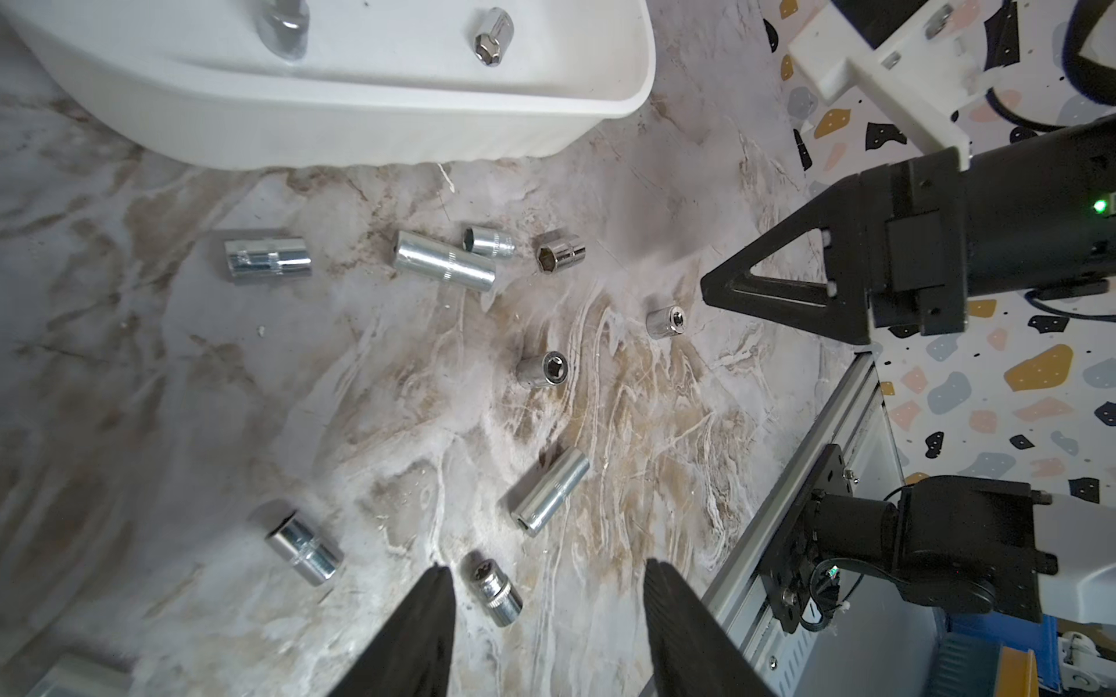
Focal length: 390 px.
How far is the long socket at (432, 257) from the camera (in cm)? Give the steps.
Real size ≈ 4.7 cm
Endpoints: (394, 247), (495, 276)
Size in pixels = √((495 − 394)² + (276 − 247)²) = 105 px
Depth = focal length × real size ÷ size in pixels = 390 × 4.7 ÷ 105 = 17.5 cm
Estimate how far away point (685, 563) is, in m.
0.282
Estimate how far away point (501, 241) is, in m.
0.203
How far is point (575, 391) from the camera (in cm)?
23.8
